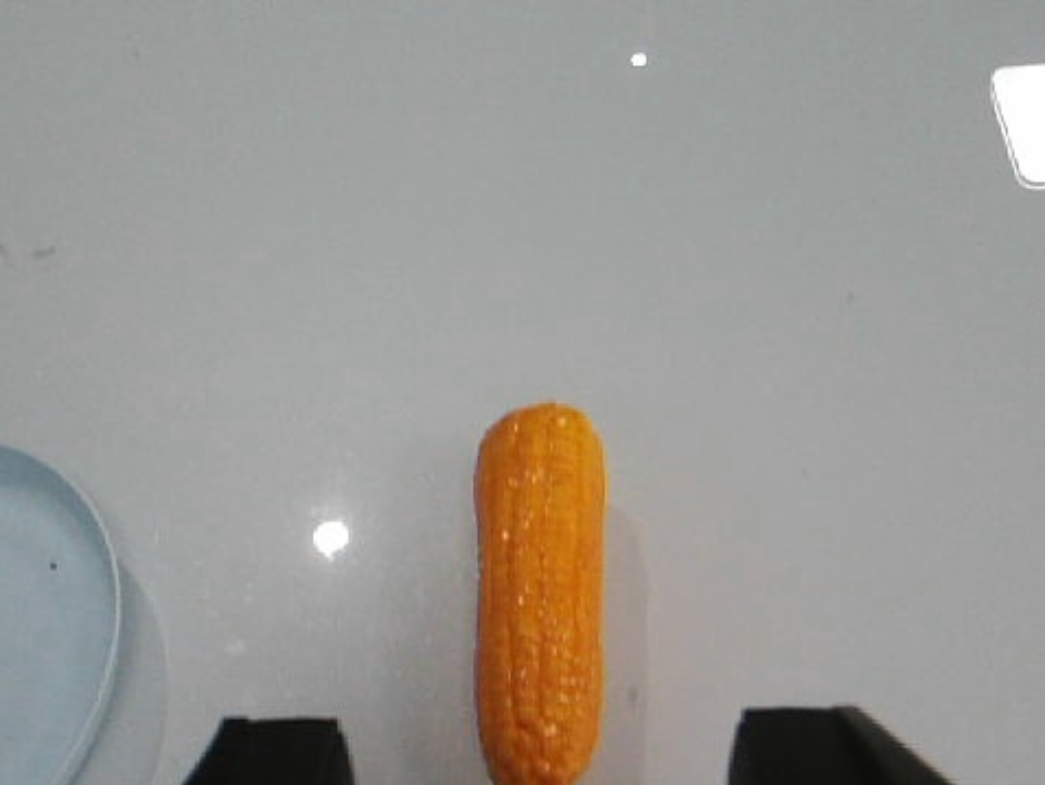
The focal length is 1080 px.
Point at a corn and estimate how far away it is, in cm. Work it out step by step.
Location: (537, 483)
Endpoints: (478, 612), (601, 612)
Size in pixels = 601 - 478 = 123 px
Physical size ~ 3.8 cm
Depth = focal length * physical size / size in pixels = 1080 * 3.8 / 123 = 33.4 cm
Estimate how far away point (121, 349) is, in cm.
45.0
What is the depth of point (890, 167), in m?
0.463
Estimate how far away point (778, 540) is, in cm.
37.8
